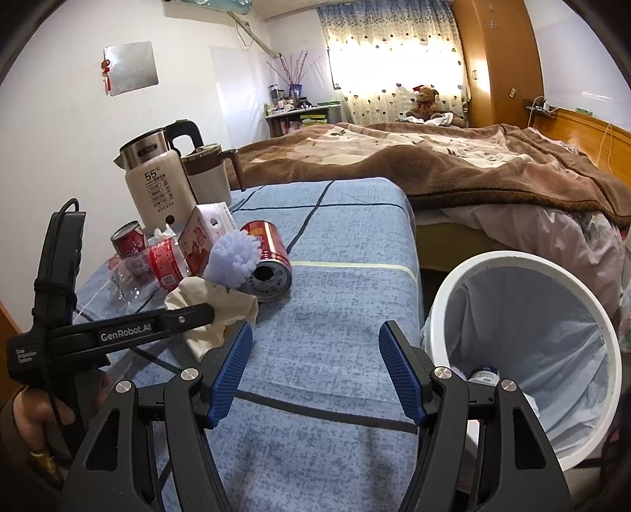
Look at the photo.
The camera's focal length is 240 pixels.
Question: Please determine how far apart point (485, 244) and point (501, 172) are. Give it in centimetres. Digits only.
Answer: 20.9

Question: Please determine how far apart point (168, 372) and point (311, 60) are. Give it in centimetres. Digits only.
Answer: 303.8

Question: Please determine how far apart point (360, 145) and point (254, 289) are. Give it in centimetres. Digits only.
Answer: 106.3

